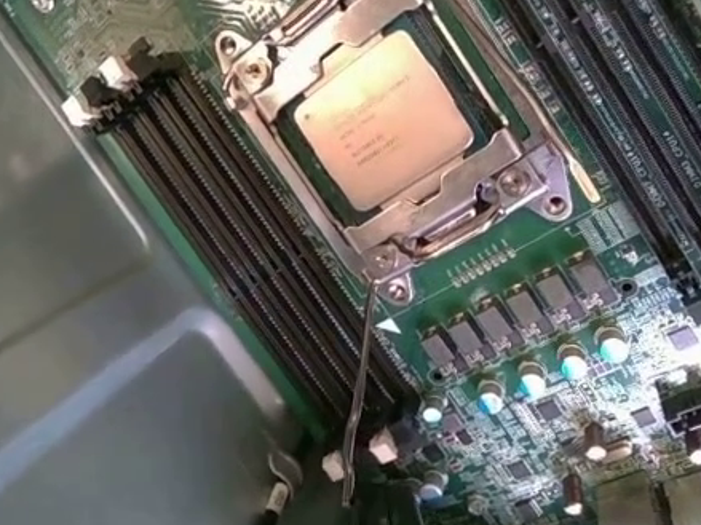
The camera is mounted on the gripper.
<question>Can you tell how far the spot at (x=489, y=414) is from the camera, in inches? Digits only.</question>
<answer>8.2</answer>
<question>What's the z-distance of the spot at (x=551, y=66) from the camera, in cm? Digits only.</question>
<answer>16.9</answer>
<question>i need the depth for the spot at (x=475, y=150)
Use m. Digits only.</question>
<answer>0.182</answer>
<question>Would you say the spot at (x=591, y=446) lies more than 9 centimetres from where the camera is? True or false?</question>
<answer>True</answer>
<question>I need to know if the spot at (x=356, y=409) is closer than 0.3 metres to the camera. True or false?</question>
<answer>True</answer>
